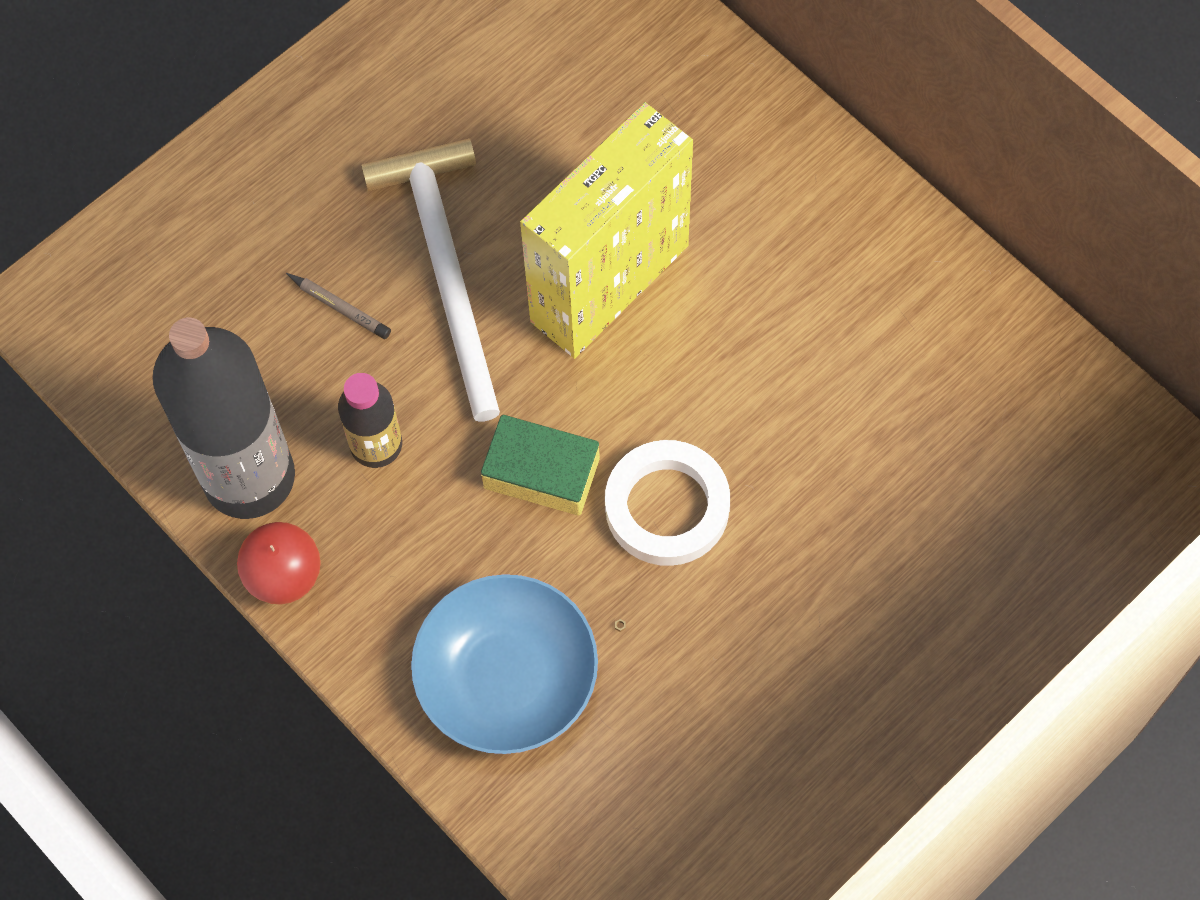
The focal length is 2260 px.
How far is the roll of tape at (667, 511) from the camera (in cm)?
217.0
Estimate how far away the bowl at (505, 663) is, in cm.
202.5
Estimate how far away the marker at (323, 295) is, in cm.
229.8
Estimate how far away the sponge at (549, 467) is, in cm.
211.2
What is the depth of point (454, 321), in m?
2.16
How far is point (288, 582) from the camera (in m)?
2.02
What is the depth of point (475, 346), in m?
2.15
